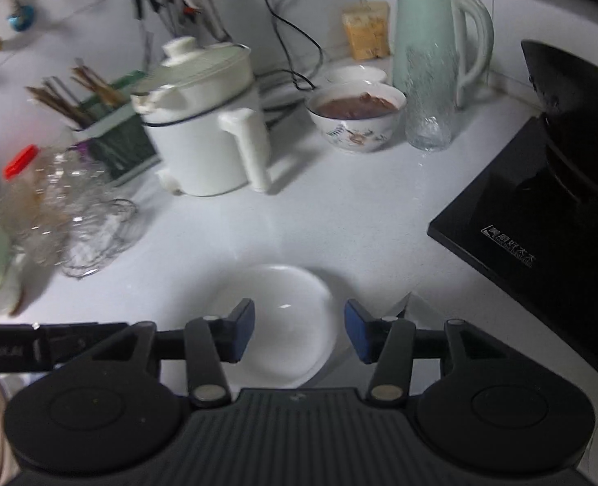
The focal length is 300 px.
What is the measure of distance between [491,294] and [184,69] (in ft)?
1.392

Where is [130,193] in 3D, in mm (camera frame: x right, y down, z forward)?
(-299, -85, 472)

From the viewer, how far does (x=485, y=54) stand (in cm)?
35.1

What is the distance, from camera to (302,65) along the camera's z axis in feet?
2.279

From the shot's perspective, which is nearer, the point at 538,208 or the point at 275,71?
the point at 538,208

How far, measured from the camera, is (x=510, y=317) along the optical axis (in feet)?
0.779

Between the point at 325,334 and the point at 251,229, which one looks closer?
the point at 325,334

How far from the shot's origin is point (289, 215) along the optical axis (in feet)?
1.216

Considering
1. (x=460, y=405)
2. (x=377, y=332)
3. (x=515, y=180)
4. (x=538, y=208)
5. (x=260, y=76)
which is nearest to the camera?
(x=460, y=405)

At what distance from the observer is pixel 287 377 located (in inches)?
9.53

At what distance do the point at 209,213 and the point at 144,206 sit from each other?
0.135 meters

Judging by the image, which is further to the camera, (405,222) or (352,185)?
(352,185)

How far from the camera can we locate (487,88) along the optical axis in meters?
0.557

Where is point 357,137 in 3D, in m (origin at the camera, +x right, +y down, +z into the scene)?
(0.079, -0.142, 0.385)

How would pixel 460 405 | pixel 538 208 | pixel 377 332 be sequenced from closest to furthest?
pixel 460 405 < pixel 377 332 < pixel 538 208

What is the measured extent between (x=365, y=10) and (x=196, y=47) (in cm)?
57.9

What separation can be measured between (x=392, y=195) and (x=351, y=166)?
0.273 ft

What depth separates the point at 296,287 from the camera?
265 millimetres

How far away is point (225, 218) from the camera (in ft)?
1.267

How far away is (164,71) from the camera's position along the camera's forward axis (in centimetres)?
31.2

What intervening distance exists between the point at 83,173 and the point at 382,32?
32.07 inches

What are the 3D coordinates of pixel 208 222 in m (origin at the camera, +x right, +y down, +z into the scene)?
(-0.121, -0.028, 0.388)

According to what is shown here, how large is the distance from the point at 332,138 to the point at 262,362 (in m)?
0.308
